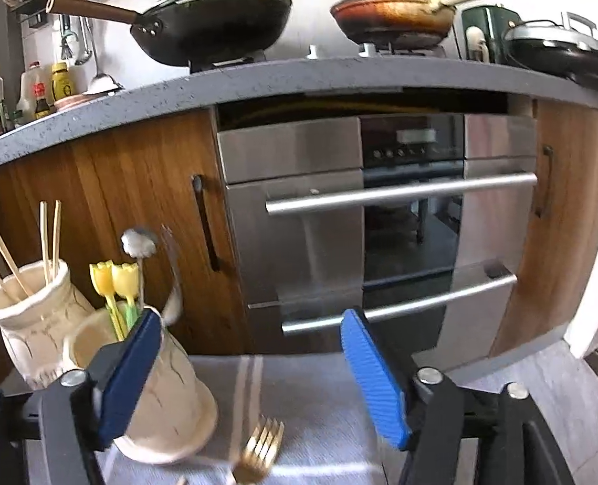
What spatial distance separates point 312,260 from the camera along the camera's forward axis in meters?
0.52

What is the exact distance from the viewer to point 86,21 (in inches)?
25.73

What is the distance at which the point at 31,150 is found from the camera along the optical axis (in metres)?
0.34

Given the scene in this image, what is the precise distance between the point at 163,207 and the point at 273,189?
16.4 centimetres

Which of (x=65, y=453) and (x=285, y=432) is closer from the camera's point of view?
(x=65, y=453)

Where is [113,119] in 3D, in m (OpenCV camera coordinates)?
(-0.239, -0.163, 0.351)

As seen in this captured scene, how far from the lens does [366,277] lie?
55.4cm

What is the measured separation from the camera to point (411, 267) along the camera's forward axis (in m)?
0.56

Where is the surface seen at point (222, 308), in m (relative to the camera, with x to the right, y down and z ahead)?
(-0.128, 0.114, 0.533)

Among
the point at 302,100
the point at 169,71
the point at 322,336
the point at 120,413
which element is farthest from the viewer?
the point at 169,71

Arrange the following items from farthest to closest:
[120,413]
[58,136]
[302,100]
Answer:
[302,100]
[58,136]
[120,413]

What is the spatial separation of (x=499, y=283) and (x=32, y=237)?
888mm

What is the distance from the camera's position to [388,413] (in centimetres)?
7.3

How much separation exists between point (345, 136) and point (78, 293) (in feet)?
1.27

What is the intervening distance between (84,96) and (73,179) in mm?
451

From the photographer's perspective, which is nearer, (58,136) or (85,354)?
(85,354)

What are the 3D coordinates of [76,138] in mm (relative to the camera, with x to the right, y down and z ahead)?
(-320, -153, 372)

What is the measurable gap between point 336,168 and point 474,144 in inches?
10.05

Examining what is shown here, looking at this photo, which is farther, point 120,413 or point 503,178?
point 503,178

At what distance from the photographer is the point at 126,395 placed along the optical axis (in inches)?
2.86

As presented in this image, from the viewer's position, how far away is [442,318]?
0.63m

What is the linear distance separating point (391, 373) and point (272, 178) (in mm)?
400

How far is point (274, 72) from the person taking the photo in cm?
36.3
